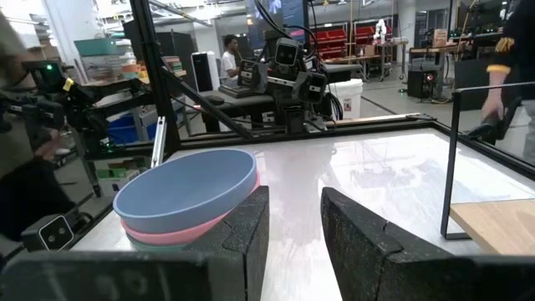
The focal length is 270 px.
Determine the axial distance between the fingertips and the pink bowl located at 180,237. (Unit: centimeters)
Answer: 10.6 cm.
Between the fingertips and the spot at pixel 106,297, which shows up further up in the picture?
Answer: The fingertips.
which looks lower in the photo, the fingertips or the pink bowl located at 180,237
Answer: The pink bowl located at 180,237.
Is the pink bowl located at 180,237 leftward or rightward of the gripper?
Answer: Left.
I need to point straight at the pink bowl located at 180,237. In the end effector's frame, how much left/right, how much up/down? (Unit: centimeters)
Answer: 9.2 cm to the left, 10.4 cm down.
